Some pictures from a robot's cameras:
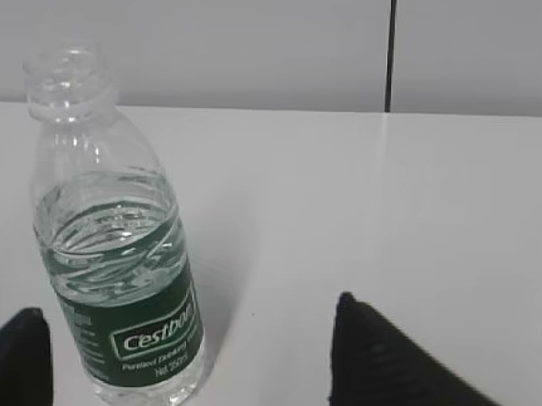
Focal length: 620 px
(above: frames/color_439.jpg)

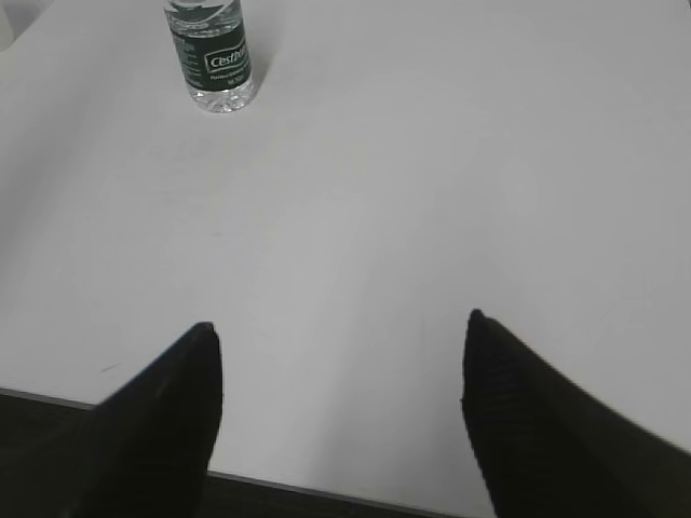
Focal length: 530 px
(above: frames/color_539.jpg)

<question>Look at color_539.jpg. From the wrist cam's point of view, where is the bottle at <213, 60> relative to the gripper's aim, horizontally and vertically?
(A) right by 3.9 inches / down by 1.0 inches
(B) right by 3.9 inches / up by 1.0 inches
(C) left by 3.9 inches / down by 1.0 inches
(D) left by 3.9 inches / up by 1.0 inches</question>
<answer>(D) left by 3.9 inches / up by 1.0 inches</answer>
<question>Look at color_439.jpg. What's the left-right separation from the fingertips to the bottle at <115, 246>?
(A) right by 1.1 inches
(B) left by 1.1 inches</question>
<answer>(B) left by 1.1 inches</answer>
